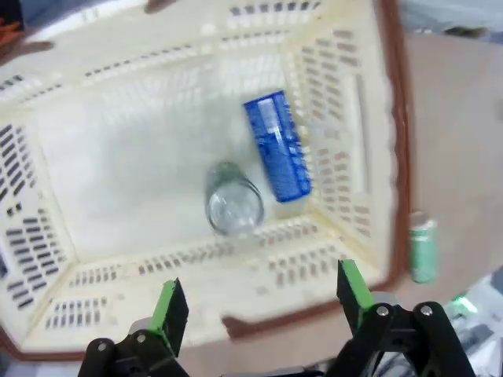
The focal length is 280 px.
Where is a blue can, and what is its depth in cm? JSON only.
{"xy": [276, 147], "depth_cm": 31.5}
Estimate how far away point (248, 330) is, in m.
0.220
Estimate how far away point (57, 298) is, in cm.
26.7
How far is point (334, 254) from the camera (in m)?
0.291
